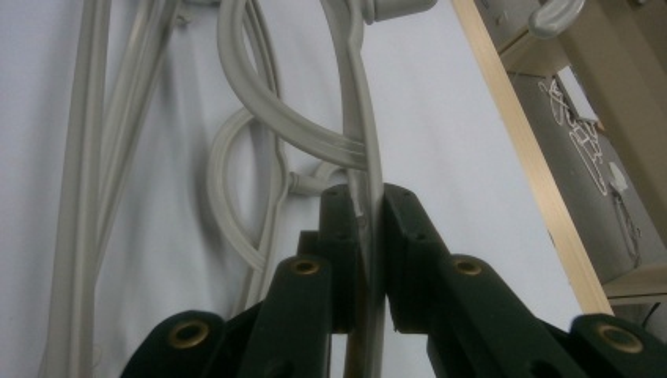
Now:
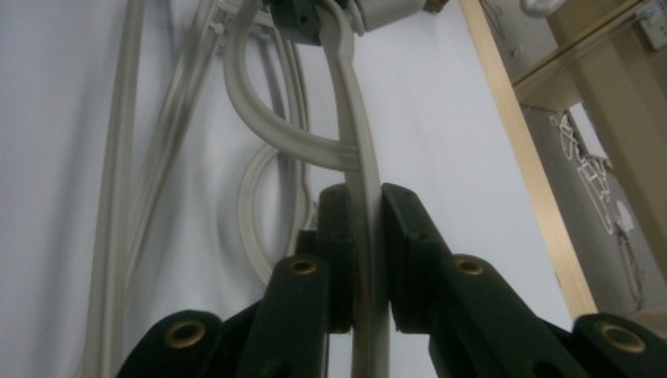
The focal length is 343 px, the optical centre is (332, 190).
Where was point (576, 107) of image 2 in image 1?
[564, 71]
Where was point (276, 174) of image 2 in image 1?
[249, 145]
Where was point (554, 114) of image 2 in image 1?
[543, 79]
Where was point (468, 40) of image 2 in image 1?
[446, 0]
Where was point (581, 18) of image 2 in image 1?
out of view
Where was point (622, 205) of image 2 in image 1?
[615, 166]
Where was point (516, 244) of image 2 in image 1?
[508, 204]
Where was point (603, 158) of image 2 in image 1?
[594, 120]
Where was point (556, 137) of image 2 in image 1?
[546, 103]
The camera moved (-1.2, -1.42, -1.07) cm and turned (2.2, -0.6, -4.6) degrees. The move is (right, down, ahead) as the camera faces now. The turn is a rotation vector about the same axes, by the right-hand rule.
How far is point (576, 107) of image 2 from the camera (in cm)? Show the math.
In image 1: (564, 71)
Lens distortion: small
With the camera's turn undone = (564, 71) rotated by (-2.2, 0.6, 4.6) degrees = (575, 104)
Disparity in y = 104 − 107 = -3 px, too small to triangulate
Depth ≈ 201.3 cm
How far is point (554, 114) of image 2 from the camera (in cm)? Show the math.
In image 1: (543, 79)
Lens distortion: small
With the camera's turn undone = (543, 79) rotated by (-2.2, 0.6, 4.6) degrees = (553, 110)
Disparity in y = 110 − 114 = -4 px, too small to triangulate
Depth ≈ 194.8 cm
